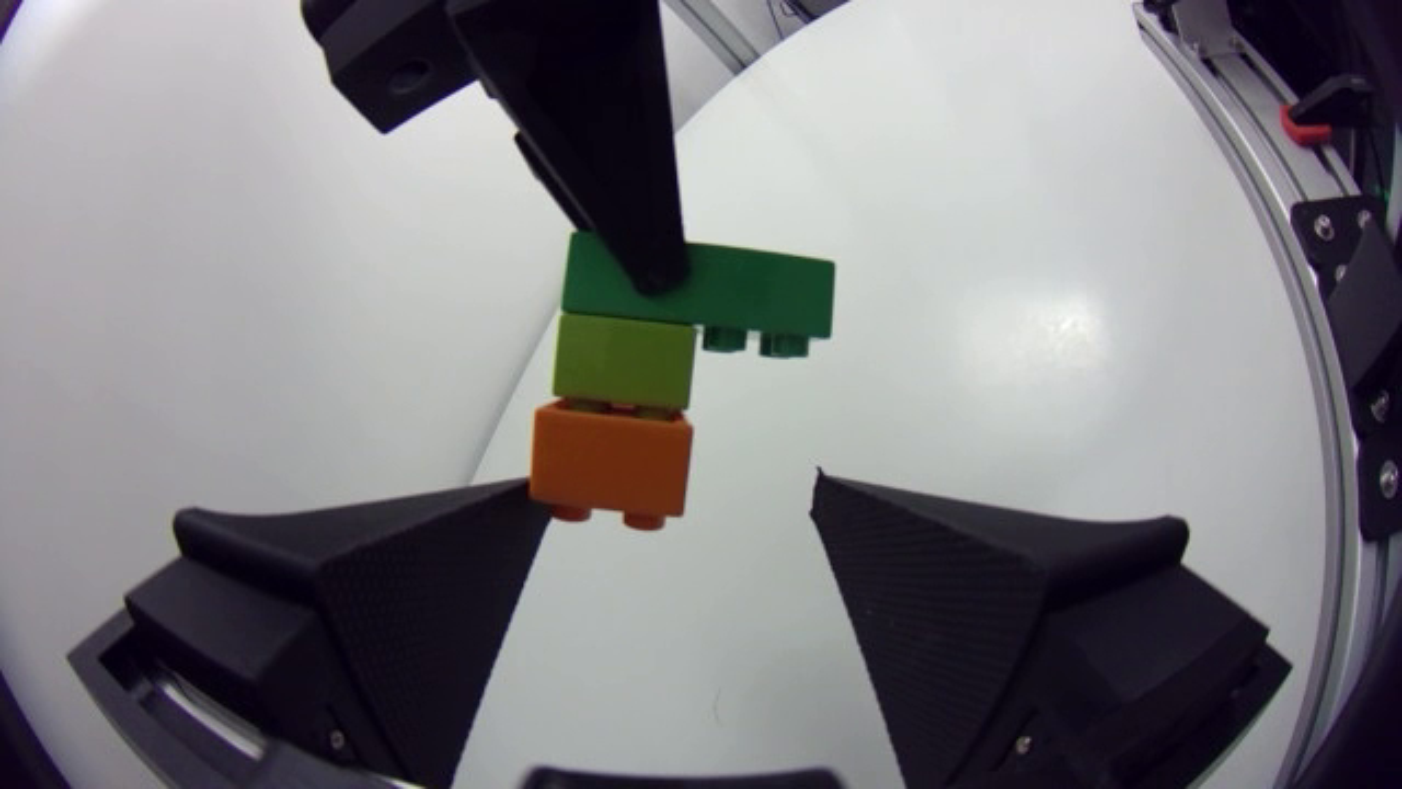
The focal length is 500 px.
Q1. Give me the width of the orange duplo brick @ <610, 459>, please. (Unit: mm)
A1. ~20 millimeters

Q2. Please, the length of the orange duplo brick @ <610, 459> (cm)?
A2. ~3.2 centimeters

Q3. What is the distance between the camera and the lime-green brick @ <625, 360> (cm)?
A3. ~10.8 centimeters

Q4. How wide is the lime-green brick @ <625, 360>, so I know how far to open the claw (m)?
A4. ~0.018 meters

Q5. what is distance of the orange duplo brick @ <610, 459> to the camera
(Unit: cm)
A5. ~10.0 centimeters

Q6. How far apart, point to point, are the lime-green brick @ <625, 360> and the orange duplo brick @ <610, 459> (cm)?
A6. ~2.2 centimeters

